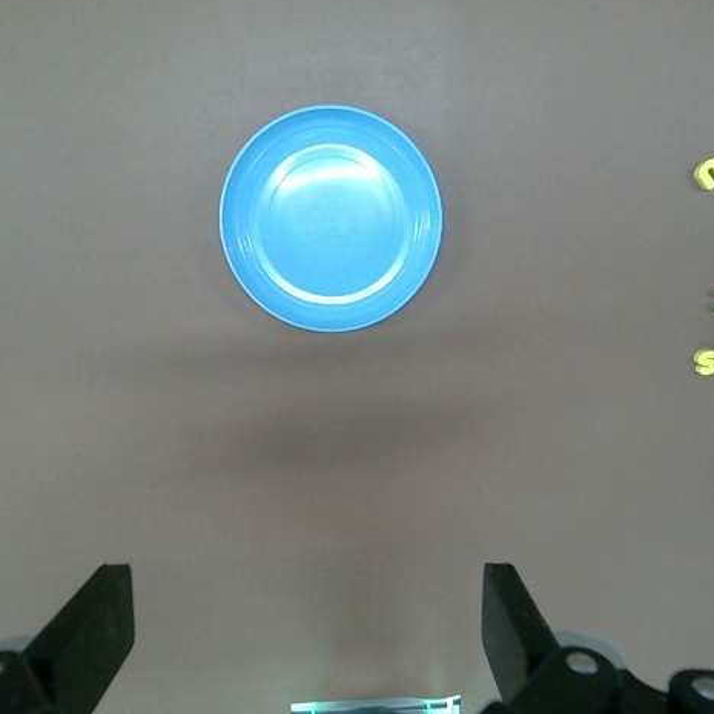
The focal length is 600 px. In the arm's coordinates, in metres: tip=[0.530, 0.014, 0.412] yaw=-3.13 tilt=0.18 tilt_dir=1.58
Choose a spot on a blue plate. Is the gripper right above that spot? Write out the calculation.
Blue plate: pixel (330, 203)
Spot straight below the gripper: (335, 306)
Gap right in the image ≈ -0.002 m
Gap up in the image ≈ 0.093 m
Image right, in the arm's axes = (cos(yaw), sin(yaw)) = (cos(-3.13), sin(-3.13)) = (-1.000, -0.012)
Image up, in the arm's axes = (-sin(yaw), cos(yaw)) = (0.012, -1.000)
Move = gap right × image right + gap up × image up = -0.002 × (-1.000, -0.012) + 0.093 × (0.012, -1.000) = (0.003, -0.093) m
Target = tip + move = (0.530, 0.014) + (0.003, -0.093) = (0.533, -0.079) m
Length of the move = √(0.003² + (-0.093)²) = 0.093 m
Lined up (within 0.02 m)? 0.093 ≥ 0.02, so no
